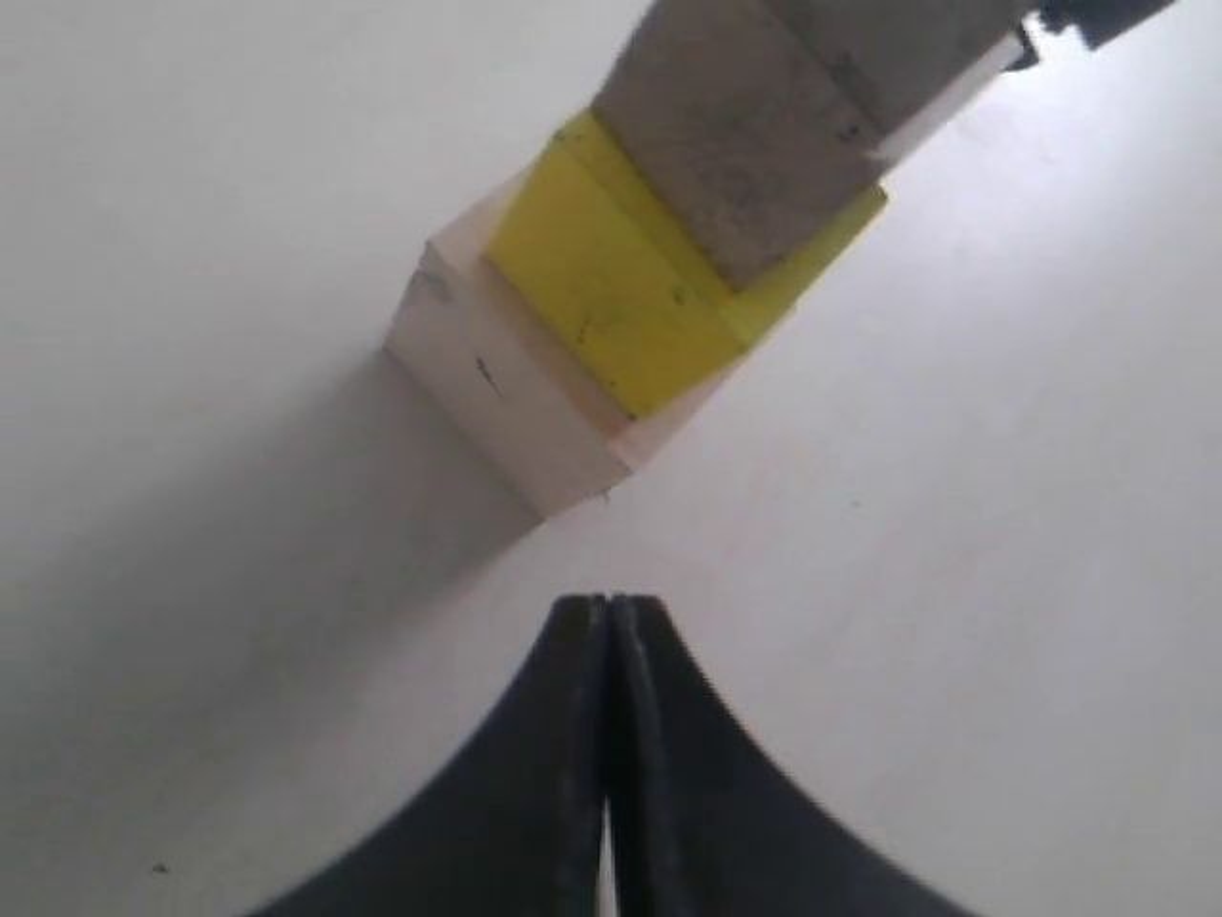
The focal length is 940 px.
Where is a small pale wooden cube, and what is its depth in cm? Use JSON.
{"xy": [468, 335], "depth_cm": 26.2}
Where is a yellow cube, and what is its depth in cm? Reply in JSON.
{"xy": [596, 253], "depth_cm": 20.8}
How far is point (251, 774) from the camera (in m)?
0.27
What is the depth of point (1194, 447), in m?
0.44
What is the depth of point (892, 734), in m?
0.34
